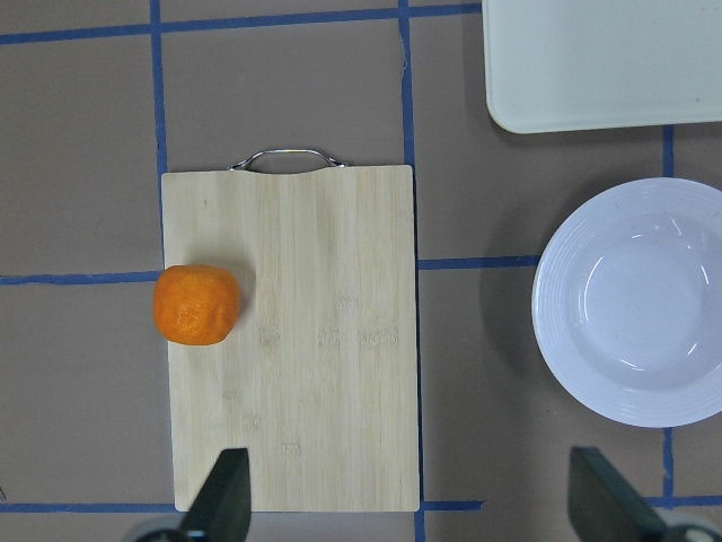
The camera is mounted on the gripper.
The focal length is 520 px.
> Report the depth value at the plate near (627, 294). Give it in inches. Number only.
19.4
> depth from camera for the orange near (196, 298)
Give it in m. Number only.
0.439
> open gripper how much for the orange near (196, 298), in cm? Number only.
7.1
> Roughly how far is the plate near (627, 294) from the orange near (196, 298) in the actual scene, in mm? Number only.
393
